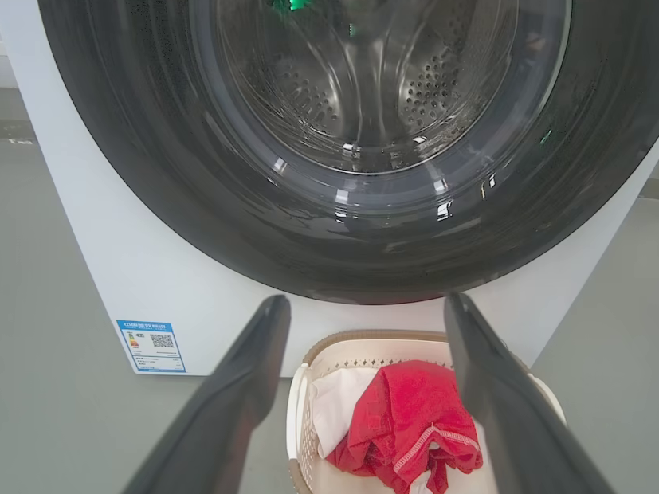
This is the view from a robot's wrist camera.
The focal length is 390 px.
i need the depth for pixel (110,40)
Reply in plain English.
Somewhere near 0.276 meters.
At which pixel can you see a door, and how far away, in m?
(367,234), 0.385 meters
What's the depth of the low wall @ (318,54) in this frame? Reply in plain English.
The camera can't see the low wall from here.
